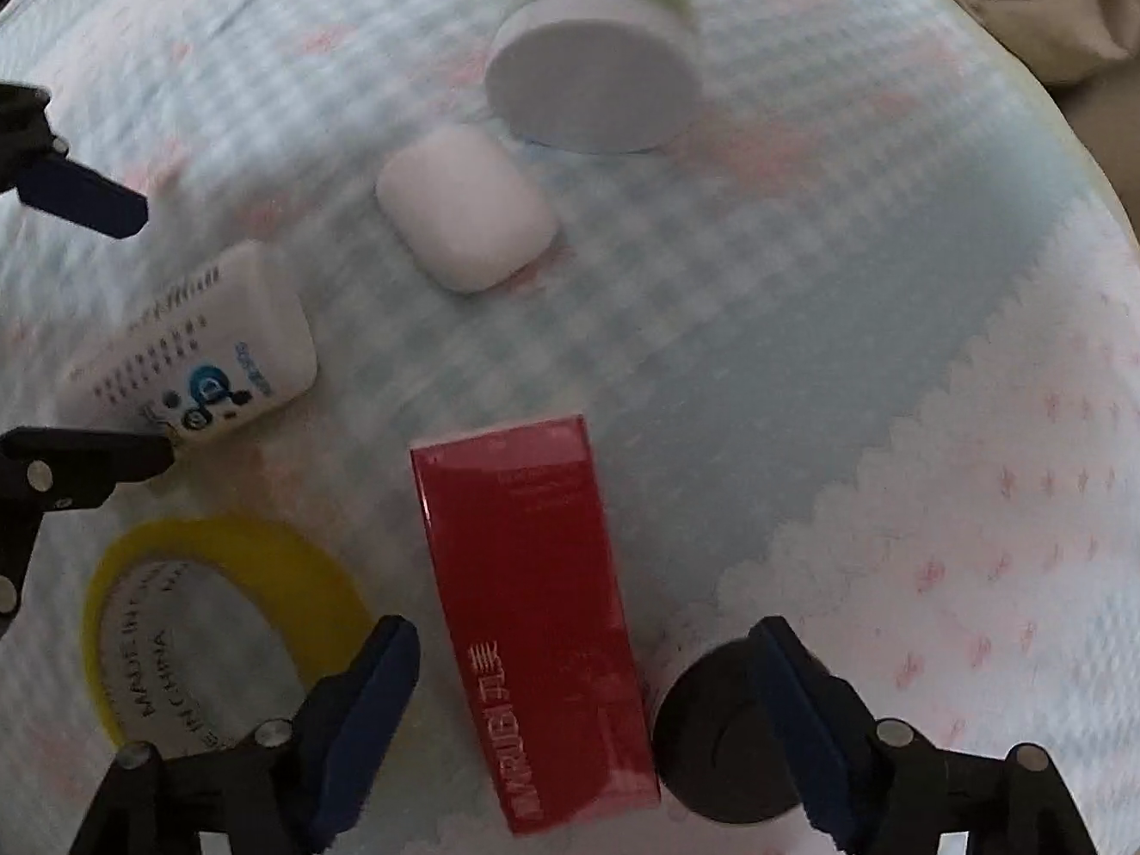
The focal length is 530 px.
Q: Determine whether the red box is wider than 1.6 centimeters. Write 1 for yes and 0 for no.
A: 1
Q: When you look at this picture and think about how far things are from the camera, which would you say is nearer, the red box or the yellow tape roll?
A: red box
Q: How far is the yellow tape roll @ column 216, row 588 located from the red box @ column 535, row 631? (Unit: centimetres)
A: 11.0
